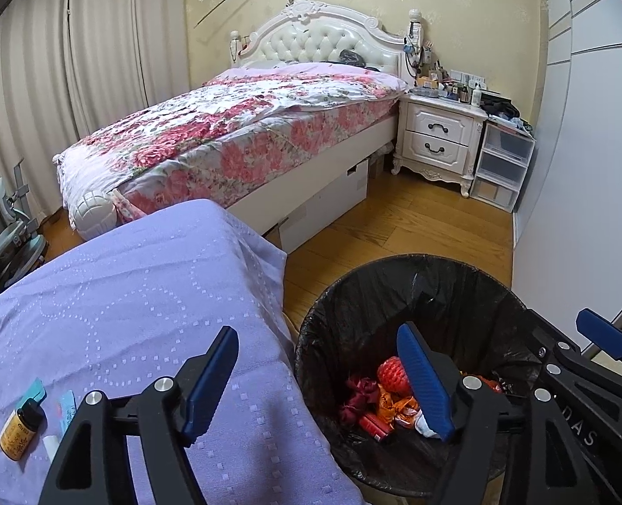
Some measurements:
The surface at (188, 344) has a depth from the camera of 0.156 m.
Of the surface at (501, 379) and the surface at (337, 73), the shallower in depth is the surface at (501, 379).
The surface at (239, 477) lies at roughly 0.094 m from the camera.
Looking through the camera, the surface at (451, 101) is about 1.280 m away.
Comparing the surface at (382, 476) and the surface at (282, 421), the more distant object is the surface at (382, 476).
